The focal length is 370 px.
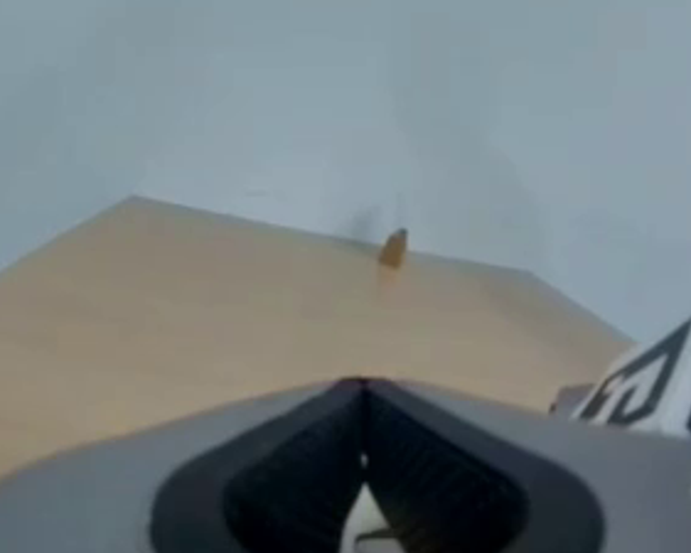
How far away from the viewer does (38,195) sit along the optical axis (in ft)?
2.011

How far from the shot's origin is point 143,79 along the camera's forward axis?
57.4cm

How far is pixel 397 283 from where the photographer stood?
621 mm

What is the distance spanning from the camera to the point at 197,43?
1.859 ft

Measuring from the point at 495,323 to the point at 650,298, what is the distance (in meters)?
0.983

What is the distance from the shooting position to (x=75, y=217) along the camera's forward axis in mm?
650

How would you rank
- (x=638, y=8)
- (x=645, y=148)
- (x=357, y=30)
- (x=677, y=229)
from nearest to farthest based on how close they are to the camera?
1. (x=357, y=30)
2. (x=638, y=8)
3. (x=645, y=148)
4. (x=677, y=229)

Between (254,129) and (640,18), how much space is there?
1.070 metres

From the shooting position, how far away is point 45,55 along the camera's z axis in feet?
1.662

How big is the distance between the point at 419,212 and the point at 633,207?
2.295 feet

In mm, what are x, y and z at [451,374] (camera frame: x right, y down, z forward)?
(115, 110, 405)

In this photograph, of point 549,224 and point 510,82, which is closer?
point 510,82

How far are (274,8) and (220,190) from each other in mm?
369

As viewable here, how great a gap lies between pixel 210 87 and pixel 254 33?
0.437ft

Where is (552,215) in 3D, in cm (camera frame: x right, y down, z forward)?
(52.9, -14.2, 87.2)

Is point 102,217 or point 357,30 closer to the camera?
point 102,217

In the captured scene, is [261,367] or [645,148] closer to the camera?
[261,367]

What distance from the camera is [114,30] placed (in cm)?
52.1

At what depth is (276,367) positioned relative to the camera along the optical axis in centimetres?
34.1

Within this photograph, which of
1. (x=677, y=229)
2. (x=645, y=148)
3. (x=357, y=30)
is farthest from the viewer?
(x=677, y=229)

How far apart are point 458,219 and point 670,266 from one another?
35.74 inches

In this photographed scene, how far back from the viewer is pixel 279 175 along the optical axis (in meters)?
0.705

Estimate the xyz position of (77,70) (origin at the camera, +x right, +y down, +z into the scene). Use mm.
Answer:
(-513, -368, 535)
